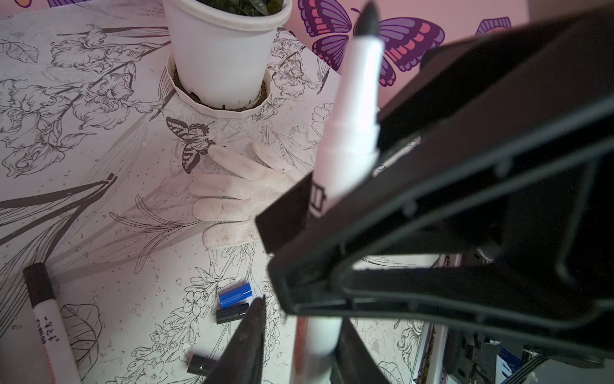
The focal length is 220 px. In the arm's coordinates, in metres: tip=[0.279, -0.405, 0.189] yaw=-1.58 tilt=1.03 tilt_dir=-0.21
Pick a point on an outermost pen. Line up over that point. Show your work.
Outermost pen: pixel (346, 155)
Going straight down, the gripper lands at: (246, 318)
Gap right in the image ≈ -0.010 m (as if seen from straight overhead; perspective puts the point's pixel right of the landing spot)
Gap up in the image ≈ 0.027 m
Image right, in the arm's axes = (cos(yaw), sin(yaw)) = (cos(-1.58), sin(-1.58)) = (-0.009, -1.000)
Image up, in the arm's axes = (-sin(yaw), cos(yaw)) = (1.000, -0.009)
Move = gap right · image right + gap up · image up = -0.010 · (-0.009, -1.000) + 0.027 · (1.000, -0.009) = (0.027, 0.010) m
New position = tip + move = (0.279, -0.405) + (0.027, 0.010) = (0.306, -0.395) m
Length of the move = √(0.027² + 0.010²) = 0.029 m
Lined up already (within 0.02 m)? 0.029 ≥ 0.02, so no
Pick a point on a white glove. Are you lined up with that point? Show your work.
White glove: pixel (261, 183)
Going straight down, the gripper lands at: (246, 318)
Gap right in the image ≈ 0.001 m
Gap up in the image ≈ 0.158 m
Image right, in the arm's axes = (cos(yaw), sin(yaw)) = (cos(-1.58), sin(-1.58)) = (-0.009, -1.000)
Image up, in the arm's axes = (-sin(yaw), cos(yaw)) = (1.000, -0.009)
Move = gap right · image right + gap up · image up = 0.001 · (-0.009, -1.000) + 0.158 · (1.000, -0.009) = (0.158, -0.002) m
New position = tip + move = (0.279, -0.405) + (0.158, -0.002) = (0.437, -0.407) m
Length of the move = √(0.158² + (-0.002)²) = 0.158 m
Lined up (within 0.02 m)? 0.158 ≥ 0.02, so no
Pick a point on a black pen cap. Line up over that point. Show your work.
Black pen cap: pixel (41, 277)
Going straight down, the gripper lands at: (246, 318)
Gap right in the image ≈ -0.185 m
Gap up in the image ≈ 0.028 m
Image right, in the arm's axes = (cos(yaw), sin(yaw)) = (cos(-1.58), sin(-1.58)) = (-0.009, -1.000)
Image up, in the arm's axes = (-sin(yaw), cos(yaw)) = (1.000, -0.009)
Move = gap right · image right + gap up · image up = -0.185 · (-0.009, -1.000) + 0.028 · (1.000, -0.009) = (0.030, 0.185) m
New position = tip + move = (0.279, -0.405) + (0.030, 0.185) = (0.309, -0.220) m
Length of the move = √(0.030² + 0.185²) = 0.187 m
Lined up already (within 0.02 m)? 0.187 ≥ 0.02, so no
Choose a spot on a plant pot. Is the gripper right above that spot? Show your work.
Plant pot: pixel (220, 43)
Going straight down, the gripper lands at: (246, 318)
Gap right in the image ≈ -0.073 m
Gap up in the image ≈ 0.254 m
Image right, in the arm's axes = (cos(yaw), sin(yaw)) = (cos(-1.58), sin(-1.58)) = (-0.009, -1.000)
Image up, in the arm's axes = (-sin(yaw), cos(yaw)) = (1.000, -0.009)
Move = gap right · image right + gap up · image up = -0.073 · (-0.009, -1.000) + 0.254 · (1.000, -0.009) = (0.255, 0.071) m
New position = tip + move = (0.279, -0.405) + (0.255, 0.071) = (0.534, -0.334) m
Length of the move = √(0.255² + 0.071²) = 0.265 m
Lined up (within 0.02 m)? 0.265 ≥ 0.02, so no
